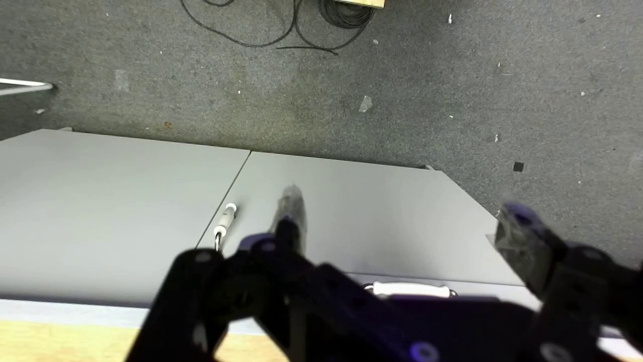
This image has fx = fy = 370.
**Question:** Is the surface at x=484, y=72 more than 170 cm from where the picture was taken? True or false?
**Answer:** false

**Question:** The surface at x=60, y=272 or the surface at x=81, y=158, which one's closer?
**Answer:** the surface at x=60, y=272

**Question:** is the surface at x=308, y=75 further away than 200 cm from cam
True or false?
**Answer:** false

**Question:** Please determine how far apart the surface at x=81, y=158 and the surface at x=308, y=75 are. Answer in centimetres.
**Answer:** approx. 59.6 cm

